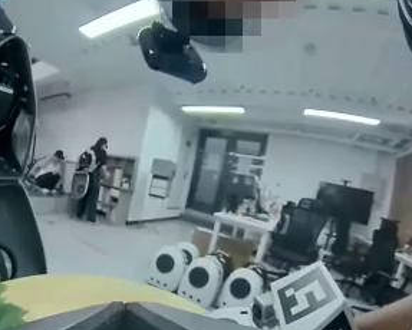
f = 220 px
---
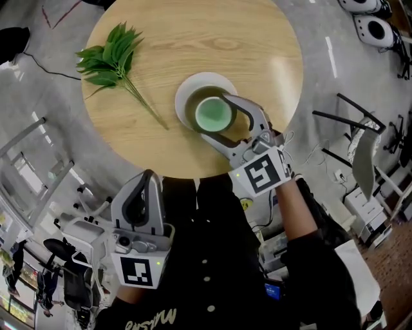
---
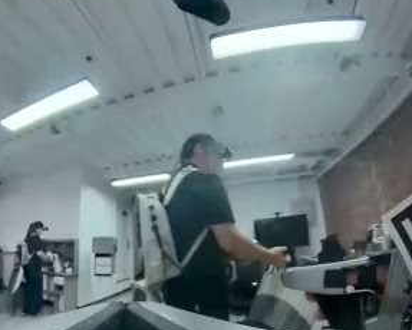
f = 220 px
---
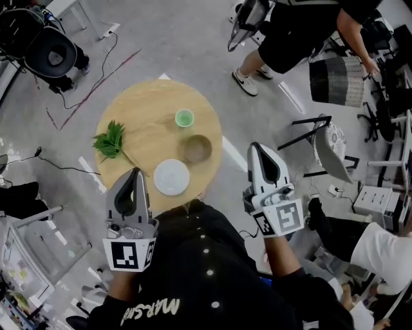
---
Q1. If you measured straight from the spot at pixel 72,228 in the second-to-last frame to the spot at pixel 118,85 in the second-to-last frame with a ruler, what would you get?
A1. Close to 2.62 metres.

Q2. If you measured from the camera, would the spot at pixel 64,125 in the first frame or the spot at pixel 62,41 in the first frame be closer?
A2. The spot at pixel 62,41 in the first frame is nearer.

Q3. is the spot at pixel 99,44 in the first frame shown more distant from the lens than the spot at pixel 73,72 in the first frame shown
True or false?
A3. false

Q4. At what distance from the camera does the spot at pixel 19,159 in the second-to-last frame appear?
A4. 3.12 metres, roughly.

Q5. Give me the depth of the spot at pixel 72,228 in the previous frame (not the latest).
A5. Approximately 3.16 metres.

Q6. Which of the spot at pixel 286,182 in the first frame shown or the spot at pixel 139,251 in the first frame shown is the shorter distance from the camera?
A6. The spot at pixel 139,251 in the first frame shown, by the look of it.

